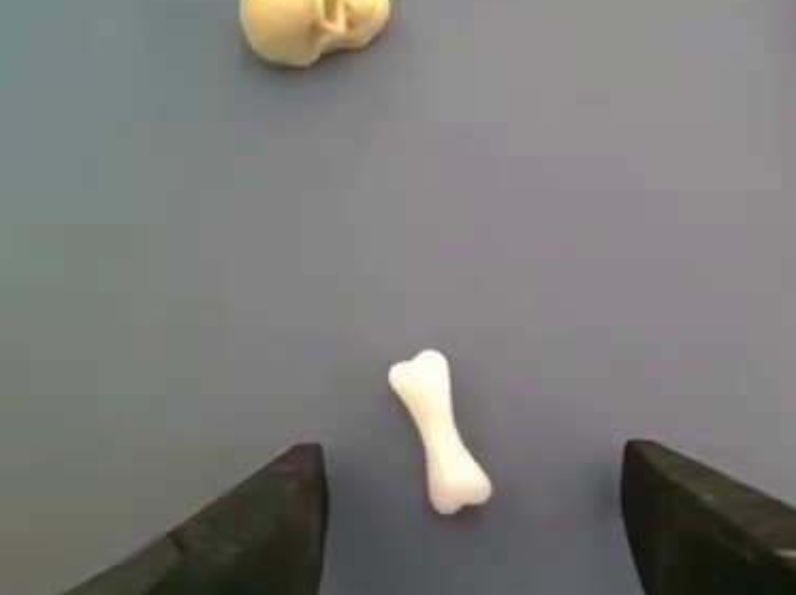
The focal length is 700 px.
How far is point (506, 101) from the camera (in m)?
0.123
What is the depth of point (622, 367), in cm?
11.5
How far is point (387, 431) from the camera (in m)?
0.112
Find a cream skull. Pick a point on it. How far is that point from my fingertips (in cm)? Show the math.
Where the fingertips would meet: at (468, 485), depth ≈ 10.9 cm
Cream skull: at (310, 18), depth ≈ 11.3 cm
Forward = object depth - fingertip depth = 11.3 - 10.9 = 0.4 cm
Right of the fingertips ≈ -2.5 cm
Down from the fingertips ≈ -7.6 cm
Total distance = sqrt(forward^2 + right^2 + down^2) = sqrt(0.4^2 + (-2.5)^2 + (-7.6)^2) = 8.0 cm
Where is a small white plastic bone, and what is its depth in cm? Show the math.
Pixel: (440, 429)
Opposite edges: (412, 359), (465, 505)
Span in the image = sqrt((465 - 412)^2 + (505 - 359)^2) = 155 px
Real span ≈ 2.4 cm
Depth = focal length * real span / span in the image = 700 * 2.4 / 155 = 10.8 cm
